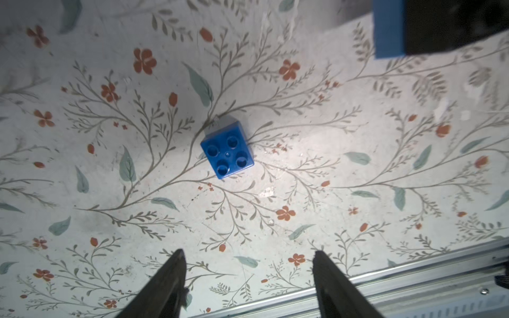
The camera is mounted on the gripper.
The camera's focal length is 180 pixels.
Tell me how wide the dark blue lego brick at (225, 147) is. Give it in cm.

roughly 3.1 cm

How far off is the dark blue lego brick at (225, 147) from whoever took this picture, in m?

roughly 0.132 m

